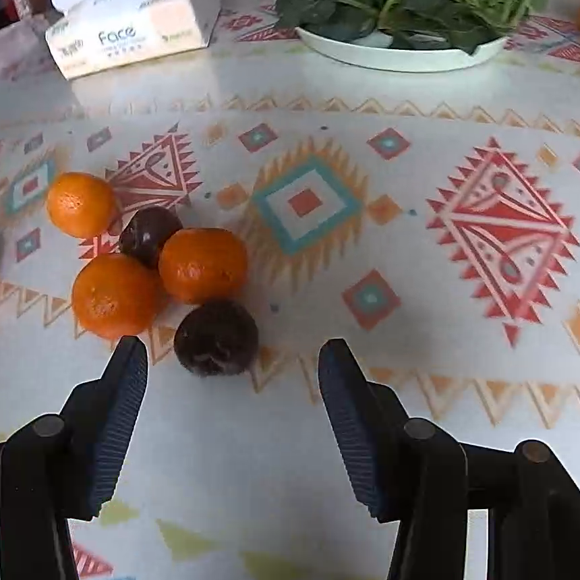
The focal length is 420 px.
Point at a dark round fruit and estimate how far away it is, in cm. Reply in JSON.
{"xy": [216, 338], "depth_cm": 12.9}
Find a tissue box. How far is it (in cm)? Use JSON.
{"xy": [148, 19], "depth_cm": 28.5}
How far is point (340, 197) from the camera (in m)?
0.180
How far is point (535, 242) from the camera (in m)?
0.138
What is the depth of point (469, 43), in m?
0.182
